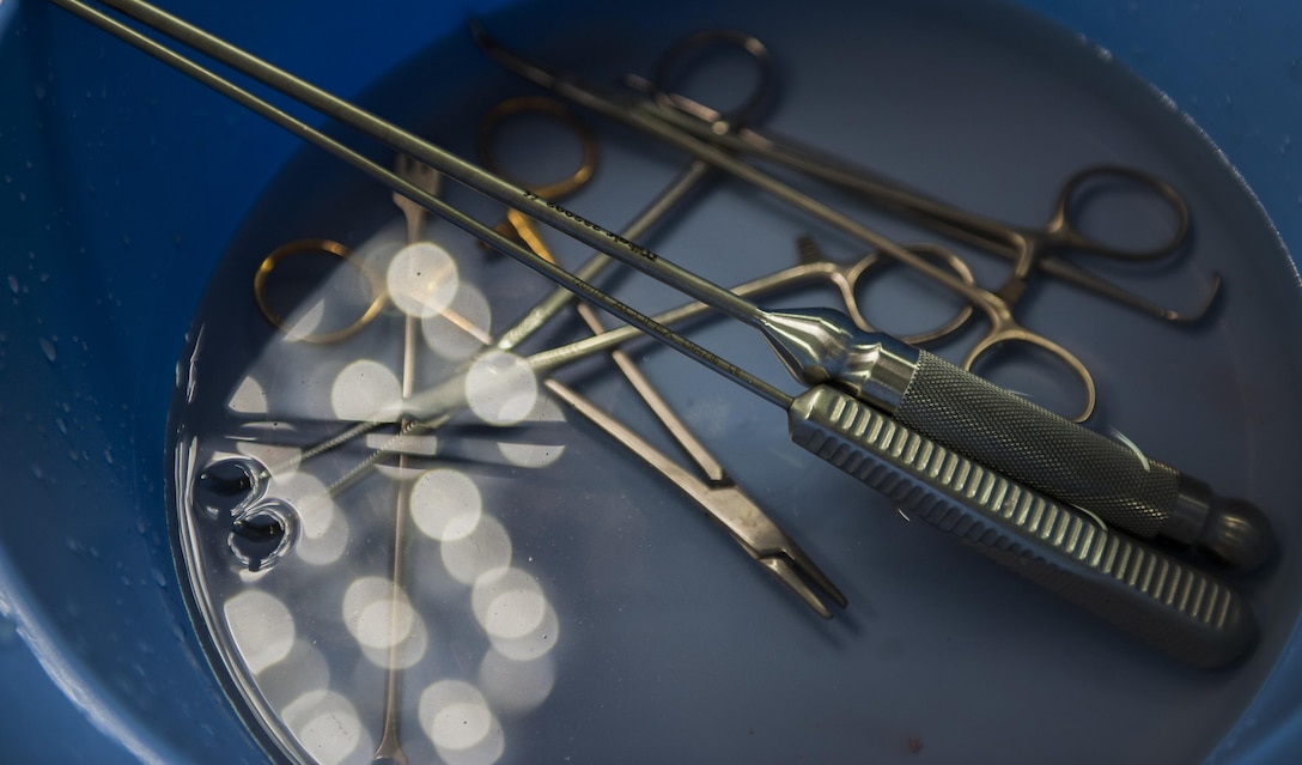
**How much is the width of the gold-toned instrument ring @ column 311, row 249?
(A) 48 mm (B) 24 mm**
B

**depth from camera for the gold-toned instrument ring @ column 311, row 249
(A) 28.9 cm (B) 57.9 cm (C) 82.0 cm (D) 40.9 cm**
D

